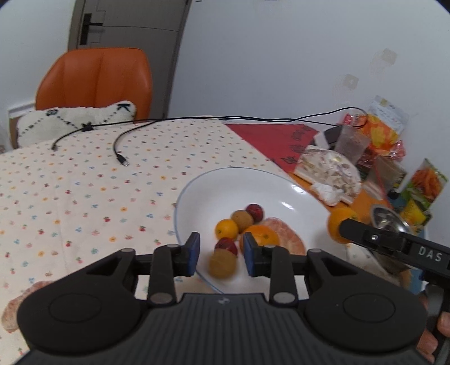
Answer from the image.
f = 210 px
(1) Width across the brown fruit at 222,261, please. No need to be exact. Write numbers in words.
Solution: Twenty-four millimetres
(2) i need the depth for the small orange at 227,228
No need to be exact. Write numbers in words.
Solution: Two hundred sixteen millimetres
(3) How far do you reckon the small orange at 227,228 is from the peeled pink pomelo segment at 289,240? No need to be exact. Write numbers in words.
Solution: Seventy-four millimetres
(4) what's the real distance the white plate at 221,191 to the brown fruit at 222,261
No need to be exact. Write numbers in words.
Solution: One hundred fourteen millimetres
